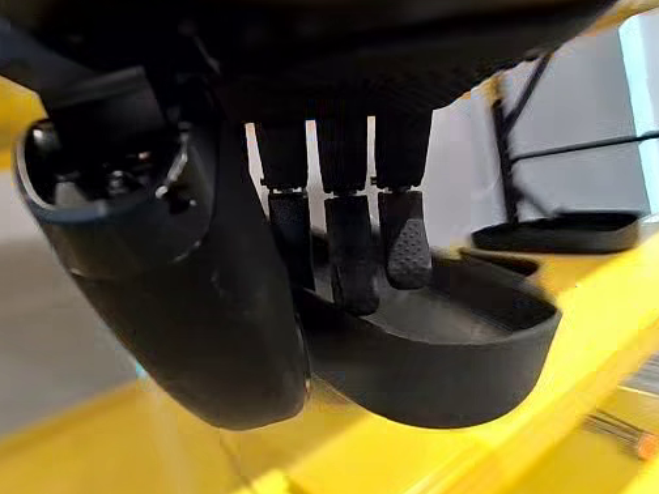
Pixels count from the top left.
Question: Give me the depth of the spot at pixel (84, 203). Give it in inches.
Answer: Close to 2.0 in.

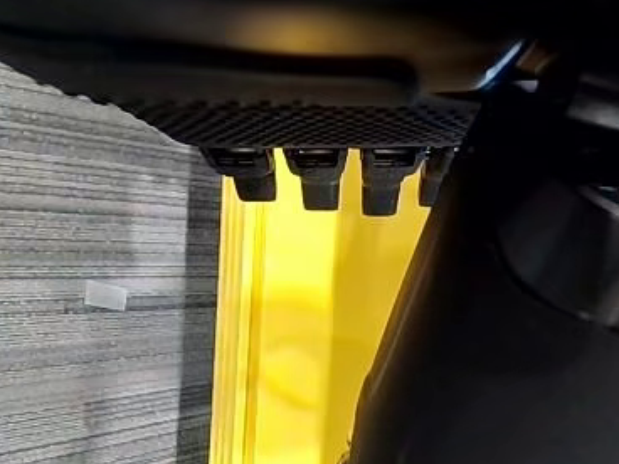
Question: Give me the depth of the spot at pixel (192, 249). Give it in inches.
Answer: Close to 24.4 in.

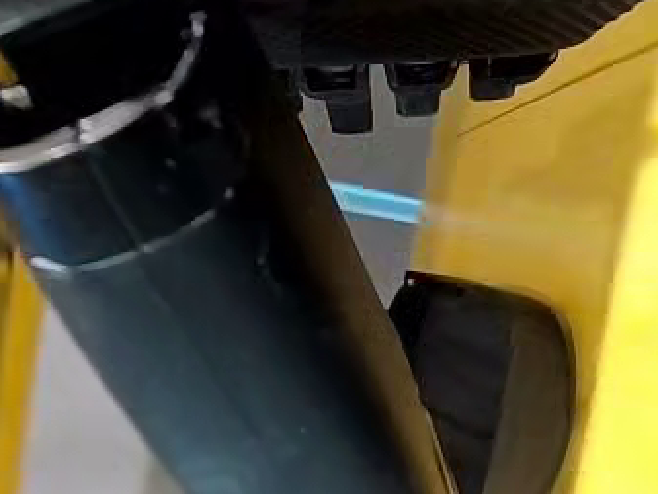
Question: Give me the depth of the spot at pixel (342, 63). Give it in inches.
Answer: Close to 3.2 in.

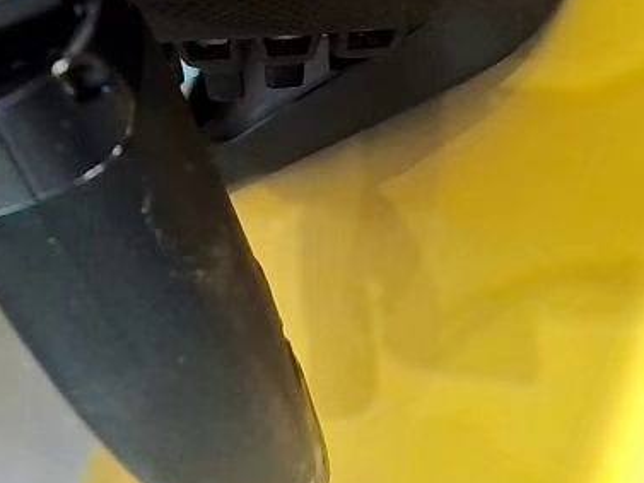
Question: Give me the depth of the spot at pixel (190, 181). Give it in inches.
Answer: Close to 2.2 in.

